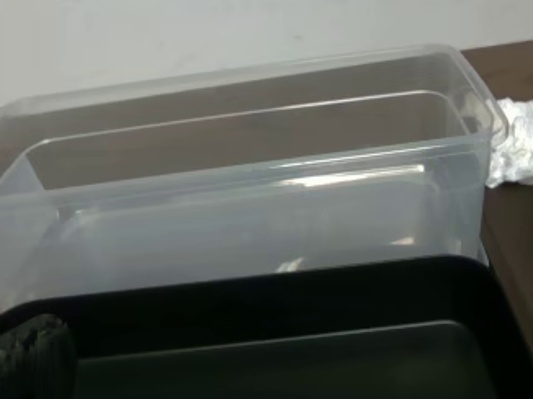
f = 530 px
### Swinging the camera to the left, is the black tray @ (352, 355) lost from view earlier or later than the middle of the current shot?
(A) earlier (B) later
A

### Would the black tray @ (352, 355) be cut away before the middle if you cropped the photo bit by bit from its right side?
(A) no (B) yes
B

